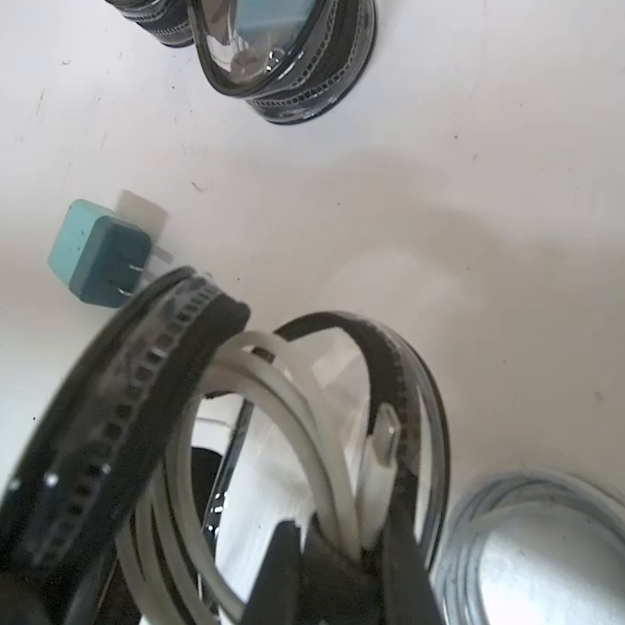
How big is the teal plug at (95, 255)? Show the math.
Actual size ~ 4.8 cm
Opposite edges: (55, 238), (140, 274)
Size in the image = sqrt((140 - 55)**2 + (274 - 238)**2) = 92 px
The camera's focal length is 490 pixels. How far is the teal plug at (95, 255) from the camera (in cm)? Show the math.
Distance = focal length * actual size / size in the image = 490 * 4.8 / 92 = 25.6 cm
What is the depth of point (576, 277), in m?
0.149
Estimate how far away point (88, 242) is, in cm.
23.8
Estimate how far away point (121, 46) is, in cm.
30.7
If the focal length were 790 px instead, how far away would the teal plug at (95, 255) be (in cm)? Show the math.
Distance = focal length * actual size / size in the image = 790 * 4.8 / 92 = 41.2 cm
